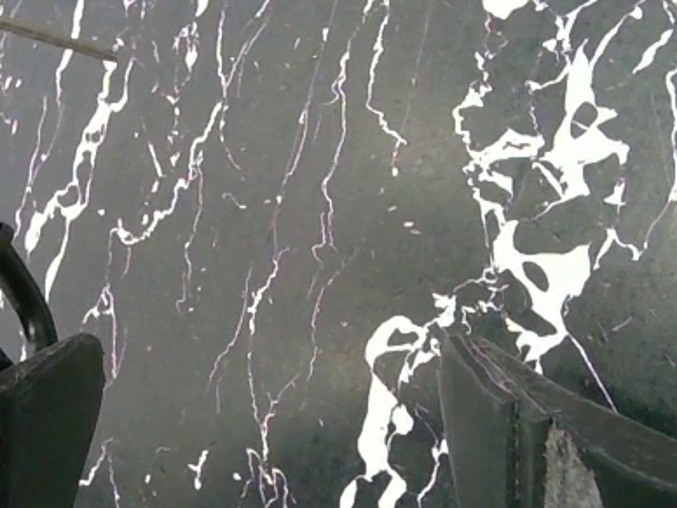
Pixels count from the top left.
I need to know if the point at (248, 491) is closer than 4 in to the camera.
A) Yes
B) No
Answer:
B)
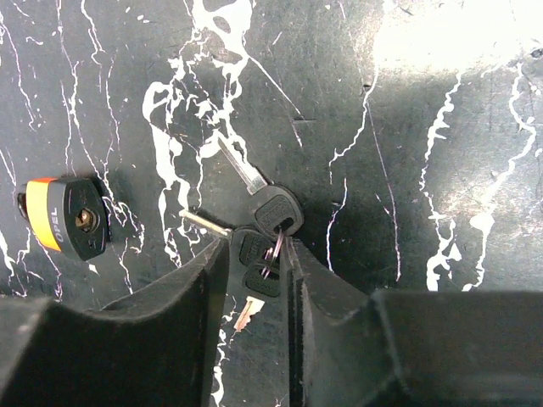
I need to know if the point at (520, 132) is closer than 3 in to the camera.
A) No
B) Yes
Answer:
A)
